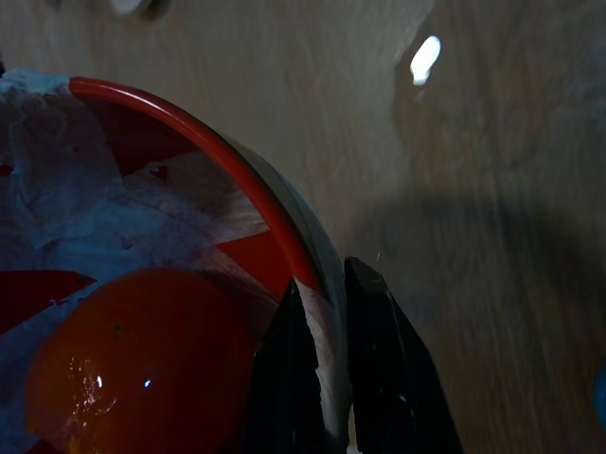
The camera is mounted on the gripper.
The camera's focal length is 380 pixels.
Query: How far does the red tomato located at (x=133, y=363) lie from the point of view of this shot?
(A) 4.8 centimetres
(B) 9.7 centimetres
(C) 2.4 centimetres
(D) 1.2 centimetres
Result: B
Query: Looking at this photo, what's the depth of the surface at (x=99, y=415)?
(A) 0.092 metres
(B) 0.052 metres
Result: A
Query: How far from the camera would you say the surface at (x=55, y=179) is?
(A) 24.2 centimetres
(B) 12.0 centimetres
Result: B
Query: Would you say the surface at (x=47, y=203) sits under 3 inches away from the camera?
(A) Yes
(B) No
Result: B
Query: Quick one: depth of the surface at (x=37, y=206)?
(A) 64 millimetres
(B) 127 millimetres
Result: B
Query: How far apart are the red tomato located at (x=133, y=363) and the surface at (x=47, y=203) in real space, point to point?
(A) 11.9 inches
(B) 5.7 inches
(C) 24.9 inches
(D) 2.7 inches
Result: D
